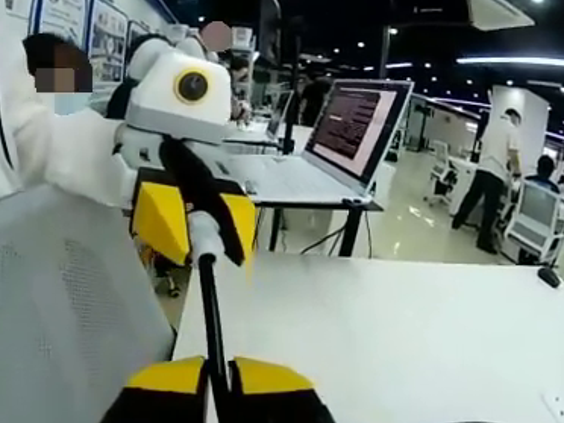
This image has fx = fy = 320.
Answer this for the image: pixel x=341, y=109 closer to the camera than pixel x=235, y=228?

no

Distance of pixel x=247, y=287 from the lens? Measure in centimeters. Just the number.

52.3

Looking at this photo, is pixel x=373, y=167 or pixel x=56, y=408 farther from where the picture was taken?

pixel x=373, y=167

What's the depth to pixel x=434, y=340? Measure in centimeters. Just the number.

45.4

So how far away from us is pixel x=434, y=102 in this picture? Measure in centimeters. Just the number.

479.3

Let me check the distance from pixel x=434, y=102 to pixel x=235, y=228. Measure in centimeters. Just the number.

564.8

